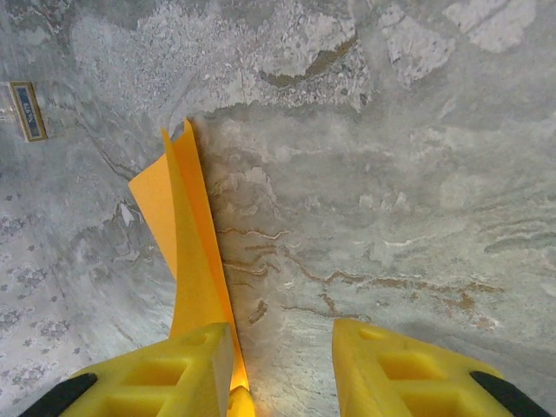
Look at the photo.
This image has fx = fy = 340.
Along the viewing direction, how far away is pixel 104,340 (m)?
0.494m

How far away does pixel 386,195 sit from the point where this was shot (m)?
0.101m

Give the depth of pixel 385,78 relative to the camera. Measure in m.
0.091m

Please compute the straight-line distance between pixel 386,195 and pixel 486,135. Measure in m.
0.031m

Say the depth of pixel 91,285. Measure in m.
0.437m

